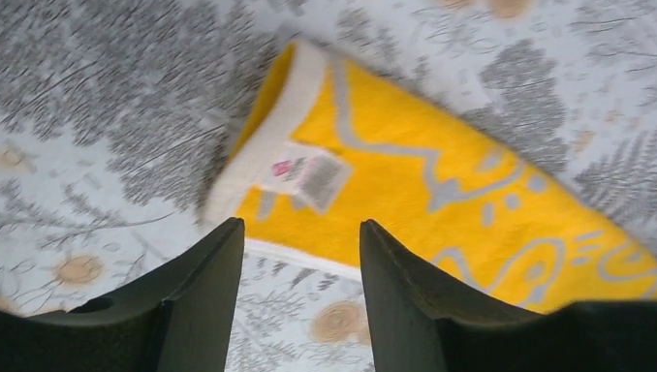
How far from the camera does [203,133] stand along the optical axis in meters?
0.202

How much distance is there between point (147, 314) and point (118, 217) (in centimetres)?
15.9

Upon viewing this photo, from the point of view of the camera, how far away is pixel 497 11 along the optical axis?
23.5cm

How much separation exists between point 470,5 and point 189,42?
0.150 metres

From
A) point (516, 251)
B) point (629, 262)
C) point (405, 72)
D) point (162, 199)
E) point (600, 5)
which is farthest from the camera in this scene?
point (629, 262)

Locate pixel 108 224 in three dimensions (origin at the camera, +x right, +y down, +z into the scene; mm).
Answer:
(-111, 19, 204)

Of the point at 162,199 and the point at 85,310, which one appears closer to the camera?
the point at 85,310

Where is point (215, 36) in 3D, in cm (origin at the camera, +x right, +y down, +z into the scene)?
(-5.1, -6.8, 18.4)

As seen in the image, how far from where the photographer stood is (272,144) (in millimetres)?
204

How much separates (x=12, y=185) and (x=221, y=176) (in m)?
0.093

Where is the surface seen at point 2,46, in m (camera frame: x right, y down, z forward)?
(-0.128, -0.055, 0.154)

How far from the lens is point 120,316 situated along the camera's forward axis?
64 millimetres

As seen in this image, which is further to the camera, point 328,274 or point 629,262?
point 629,262

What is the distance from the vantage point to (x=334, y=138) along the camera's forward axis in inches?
8.53

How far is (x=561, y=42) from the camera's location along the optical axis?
264 millimetres

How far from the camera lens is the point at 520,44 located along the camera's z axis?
0.252 metres

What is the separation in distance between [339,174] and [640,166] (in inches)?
11.29

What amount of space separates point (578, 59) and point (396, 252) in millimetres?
242

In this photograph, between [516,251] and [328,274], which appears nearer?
[328,274]

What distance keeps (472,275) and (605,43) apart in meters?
0.184

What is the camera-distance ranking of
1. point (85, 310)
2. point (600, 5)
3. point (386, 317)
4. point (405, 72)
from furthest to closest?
point (600, 5)
point (405, 72)
point (386, 317)
point (85, 310)

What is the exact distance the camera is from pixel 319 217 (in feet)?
0.800

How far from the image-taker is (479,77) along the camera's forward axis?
0.824 feet
